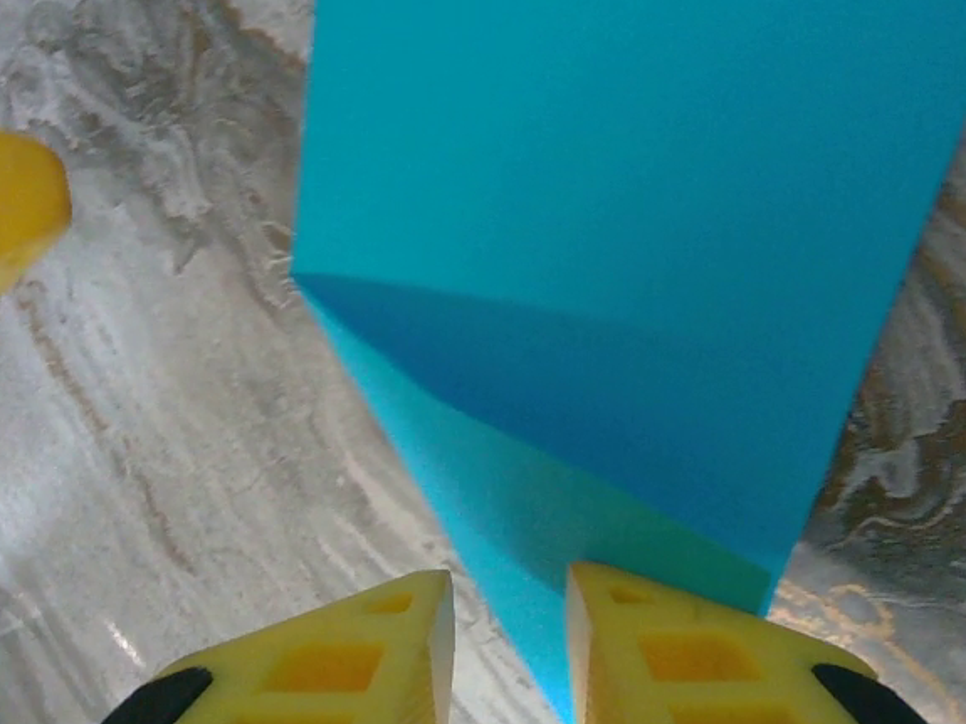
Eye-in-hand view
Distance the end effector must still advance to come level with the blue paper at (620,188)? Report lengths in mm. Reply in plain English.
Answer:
Along where the gripper points, the separation between its tips and the blue paper is 36 millimeters.
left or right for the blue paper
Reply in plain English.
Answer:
Relative to the gripper, the blue paper is on the right.
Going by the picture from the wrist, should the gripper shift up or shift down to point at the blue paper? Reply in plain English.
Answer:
Judging by the wrist camera, the tool tip reaches alignment with the blue paper by moving up.
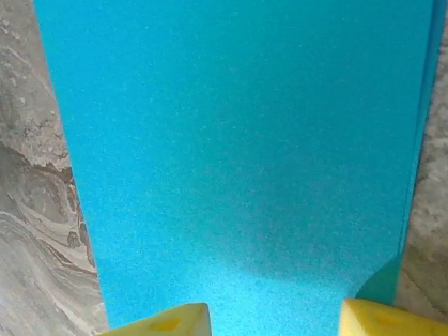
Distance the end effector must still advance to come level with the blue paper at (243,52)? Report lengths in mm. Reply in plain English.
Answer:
Along where the gripper points, the separation between its tips and the blue paper at (243,52) is 16 millimeters.
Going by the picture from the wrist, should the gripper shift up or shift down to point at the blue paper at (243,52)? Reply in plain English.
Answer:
Judging by the wrist camera, the tool tip reaches alignment with the blue paper at (243,52) by moving up.
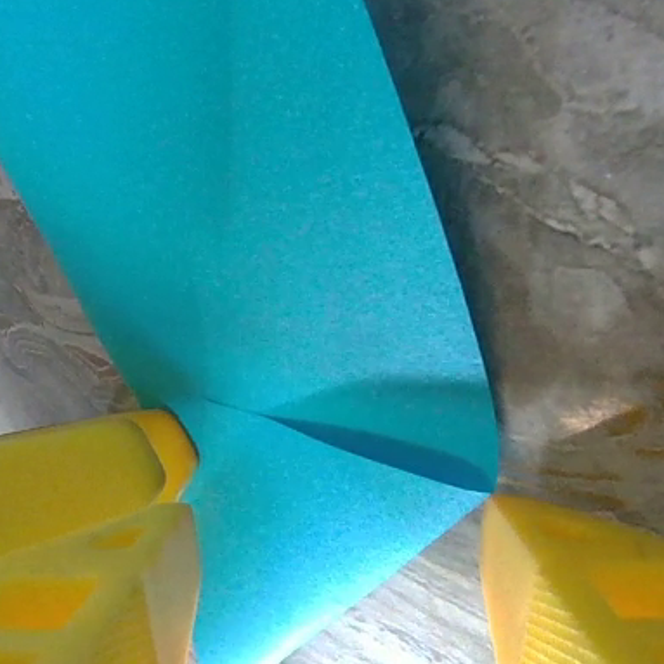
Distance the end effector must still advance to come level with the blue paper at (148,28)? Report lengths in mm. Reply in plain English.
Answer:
Along where the gripper points, the separation between its tips and the blue paper is 42 millimeters.
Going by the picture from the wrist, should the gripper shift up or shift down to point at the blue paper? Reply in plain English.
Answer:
Judging by the wrist camera, the tool tip reaches alignment with the blue paper by moving up.
